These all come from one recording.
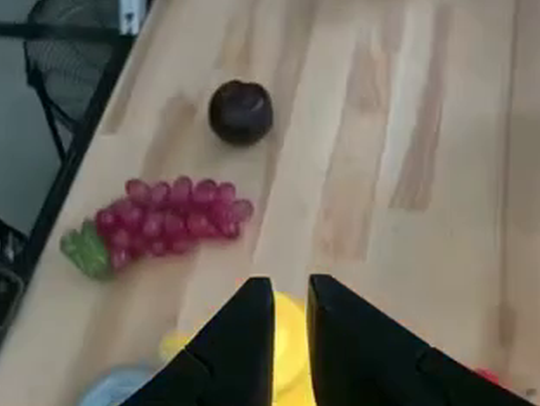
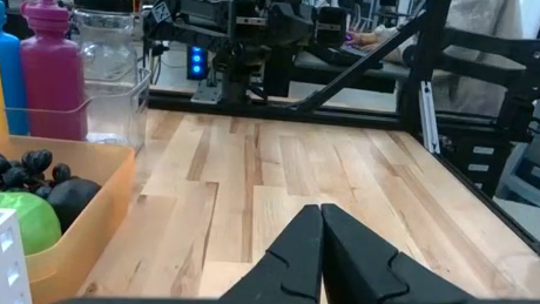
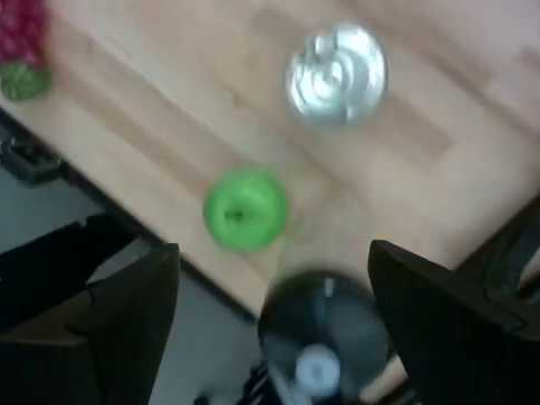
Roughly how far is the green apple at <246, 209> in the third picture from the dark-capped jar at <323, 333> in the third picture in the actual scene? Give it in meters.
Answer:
I'd say 0.159 metres.
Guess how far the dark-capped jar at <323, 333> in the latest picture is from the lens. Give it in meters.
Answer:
Estimated at 0.179 metres.
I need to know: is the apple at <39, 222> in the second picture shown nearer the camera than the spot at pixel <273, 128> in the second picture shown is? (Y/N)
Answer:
Y
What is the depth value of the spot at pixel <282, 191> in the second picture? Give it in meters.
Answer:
Roughly 0.491 metres.
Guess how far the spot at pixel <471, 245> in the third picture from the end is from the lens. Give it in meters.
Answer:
About 0.435 metres from the camera.
